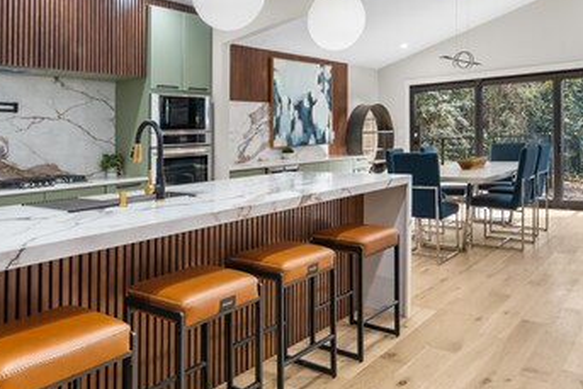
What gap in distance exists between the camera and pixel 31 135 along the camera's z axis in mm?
4186

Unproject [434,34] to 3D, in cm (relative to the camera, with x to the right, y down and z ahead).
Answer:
(226, -254, 865)

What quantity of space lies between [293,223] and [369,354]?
802mm

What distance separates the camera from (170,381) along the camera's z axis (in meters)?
1.86

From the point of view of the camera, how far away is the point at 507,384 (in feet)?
8.27

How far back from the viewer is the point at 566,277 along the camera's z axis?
4.42 m

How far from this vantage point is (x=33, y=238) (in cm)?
143

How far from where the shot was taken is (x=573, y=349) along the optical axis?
2.95 metres

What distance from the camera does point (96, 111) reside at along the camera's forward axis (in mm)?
4662

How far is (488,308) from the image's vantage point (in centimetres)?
364

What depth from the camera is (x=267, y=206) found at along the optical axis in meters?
2.16

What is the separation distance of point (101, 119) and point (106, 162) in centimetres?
39

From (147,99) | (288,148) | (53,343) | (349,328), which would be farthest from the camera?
(288,148)

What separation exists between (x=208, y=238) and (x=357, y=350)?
1.04 m

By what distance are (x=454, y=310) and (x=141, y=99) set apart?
299 centimetres

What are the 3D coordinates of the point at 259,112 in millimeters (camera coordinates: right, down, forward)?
(-434, -1067, 7043)

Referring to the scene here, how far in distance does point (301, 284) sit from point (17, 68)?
268 cm

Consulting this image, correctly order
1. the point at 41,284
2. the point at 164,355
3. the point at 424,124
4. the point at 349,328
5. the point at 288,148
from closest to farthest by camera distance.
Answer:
1. the point at 41,284
2. the point at 164,355
3. the point at 349,328
4. the point at 288,148
5. the point at 424,124

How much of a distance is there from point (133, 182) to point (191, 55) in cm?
135

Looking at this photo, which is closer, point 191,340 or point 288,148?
point 191,340

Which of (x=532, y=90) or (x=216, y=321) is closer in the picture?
(x=216, y=321)

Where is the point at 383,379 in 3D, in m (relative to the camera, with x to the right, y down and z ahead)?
(0.43, 0.88, 2.55)

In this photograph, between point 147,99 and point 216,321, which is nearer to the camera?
point 216,321
